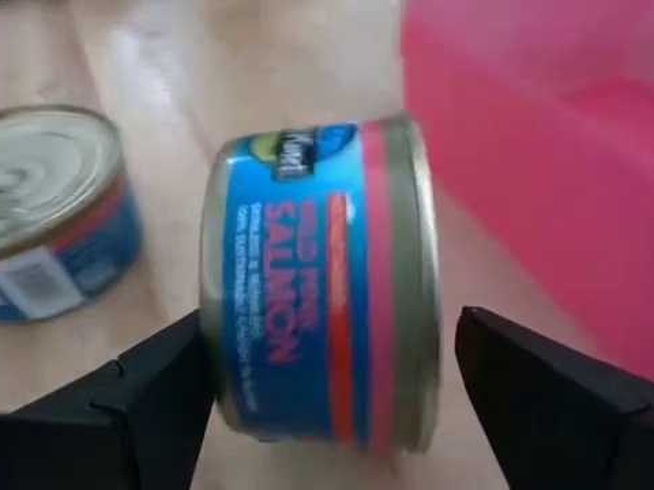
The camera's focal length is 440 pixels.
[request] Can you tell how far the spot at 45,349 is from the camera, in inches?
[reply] ~5.8 in
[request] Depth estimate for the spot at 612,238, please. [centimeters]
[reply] ~13.4 cm
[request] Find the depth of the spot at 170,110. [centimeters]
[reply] ~25.5 cm
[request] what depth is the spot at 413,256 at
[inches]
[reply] ~3.1 in
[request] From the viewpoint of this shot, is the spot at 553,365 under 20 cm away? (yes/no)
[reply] yes
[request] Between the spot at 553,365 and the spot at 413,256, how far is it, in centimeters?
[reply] ~2.8 cm
